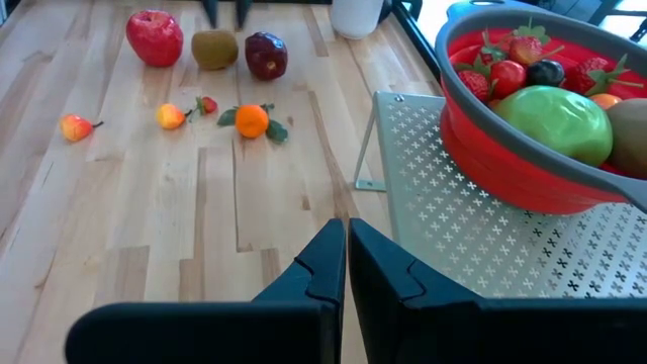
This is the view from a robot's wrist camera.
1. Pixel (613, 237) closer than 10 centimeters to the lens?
Nope
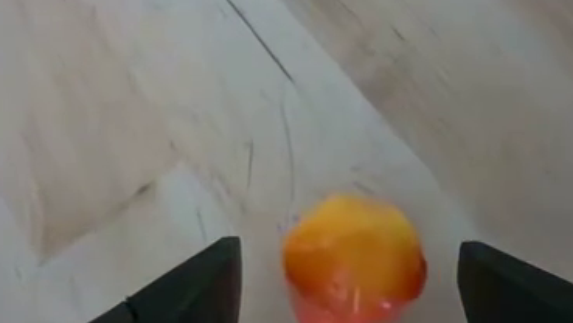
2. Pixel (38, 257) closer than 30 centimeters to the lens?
Yep
